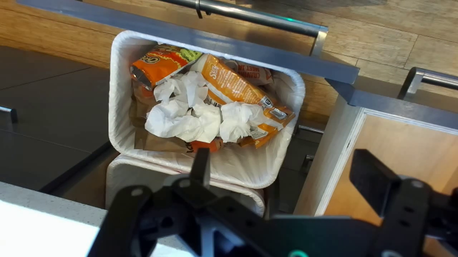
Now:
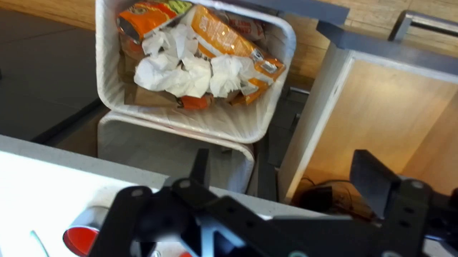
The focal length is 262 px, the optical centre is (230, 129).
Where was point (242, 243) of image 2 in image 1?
on the gripper
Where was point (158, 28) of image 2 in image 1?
[169, 76]
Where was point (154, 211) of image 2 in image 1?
on the gripper
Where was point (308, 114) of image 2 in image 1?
[320, 163]
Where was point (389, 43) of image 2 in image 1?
[400, 101]
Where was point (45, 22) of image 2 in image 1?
[63, 62]
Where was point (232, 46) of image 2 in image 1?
[242, 93]
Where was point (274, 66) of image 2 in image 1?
[283, 113]
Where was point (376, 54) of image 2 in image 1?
[389, 111]
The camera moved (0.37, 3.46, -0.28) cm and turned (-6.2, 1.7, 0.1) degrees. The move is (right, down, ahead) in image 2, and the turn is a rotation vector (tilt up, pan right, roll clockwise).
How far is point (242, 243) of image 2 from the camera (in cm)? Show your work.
Same point in image 1: it moves with the camera, so can't triangulate
Depth by eye: about 7.7 cm
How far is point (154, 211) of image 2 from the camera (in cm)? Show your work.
Same point in image 1: it moves with the camera, so can't triangulate
Depth by eye: about 10.7 cm
